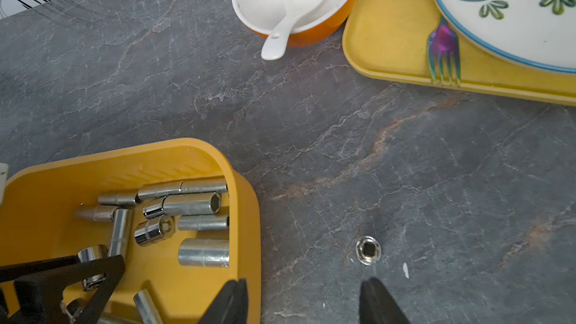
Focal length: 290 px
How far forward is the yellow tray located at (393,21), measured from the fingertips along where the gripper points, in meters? 0.210
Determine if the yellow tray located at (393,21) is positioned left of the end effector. No
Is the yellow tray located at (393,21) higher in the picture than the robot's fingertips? Yes
